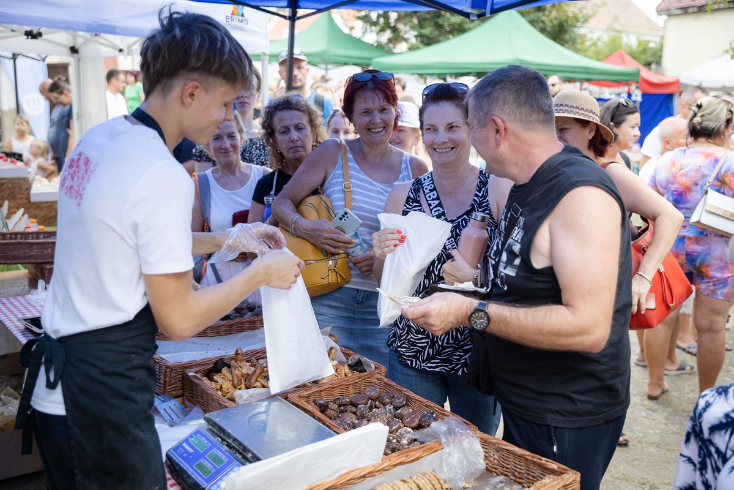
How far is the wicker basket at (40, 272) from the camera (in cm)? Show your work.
Edge pixels: (26, 268), (53, 268)
True size parallel to the image plane ≈ 16.7 cm
Size in the image = 53 − 26 = 27 px
Focal length ≈ 600 px
Depth = focal length × true size / size in the image = 600 × 16.7 / 27 = 371.1 cm
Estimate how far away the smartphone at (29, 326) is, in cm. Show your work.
Edge pixels: (18, 320), (41, 320)
True size parallel to the image plane ≈ 10.5 cm
Size in the image = 41 − 18 = 23 px
Depth = focal length × true size / size in the image = 600 × 10.5 / 23 = 273.9 cm
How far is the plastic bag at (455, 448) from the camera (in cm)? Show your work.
Edge pixels: (432, 422), (472, 481)
True size parallel to the image plane ≈ 20.4 cm
Size in the image = √((472 − 432)² + (481 − 422)²) = 71 px
Depth = focal length × true size / size in the image = 600 × 20.4 / 71 = 172.4 cm
